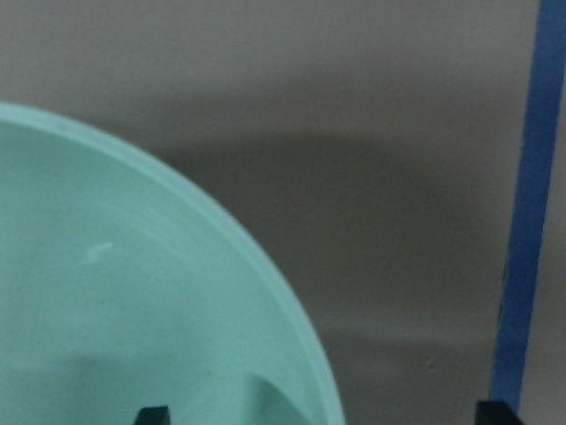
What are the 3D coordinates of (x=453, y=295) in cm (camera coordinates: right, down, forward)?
(5.1, 2.5, 18.0)

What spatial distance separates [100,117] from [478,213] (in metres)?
0.11

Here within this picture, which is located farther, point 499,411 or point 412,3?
point 412,3

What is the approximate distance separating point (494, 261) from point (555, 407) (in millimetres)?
50

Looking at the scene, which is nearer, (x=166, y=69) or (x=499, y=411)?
(x=499, y=411)

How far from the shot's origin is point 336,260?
179 mm

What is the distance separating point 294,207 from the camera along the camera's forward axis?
177 millimetres

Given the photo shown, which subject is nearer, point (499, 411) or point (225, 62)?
point (499, 411)

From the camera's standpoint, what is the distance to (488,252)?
7.01 inches

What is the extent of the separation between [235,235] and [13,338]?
0.07 m

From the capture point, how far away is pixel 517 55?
17.1 cm

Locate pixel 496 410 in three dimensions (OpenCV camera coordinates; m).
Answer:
(0.051, 0.047, 0.142)

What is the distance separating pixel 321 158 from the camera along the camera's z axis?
0.17 m

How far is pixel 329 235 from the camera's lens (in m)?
0.18

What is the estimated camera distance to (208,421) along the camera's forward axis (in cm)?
17.5

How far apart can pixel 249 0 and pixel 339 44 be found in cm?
2.8

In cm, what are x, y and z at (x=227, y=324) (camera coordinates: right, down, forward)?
(-1.6, 3.2, 17.3)

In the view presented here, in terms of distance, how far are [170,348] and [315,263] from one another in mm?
50

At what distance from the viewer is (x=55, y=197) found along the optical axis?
16.4 centimetres

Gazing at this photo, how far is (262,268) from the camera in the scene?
178 mm
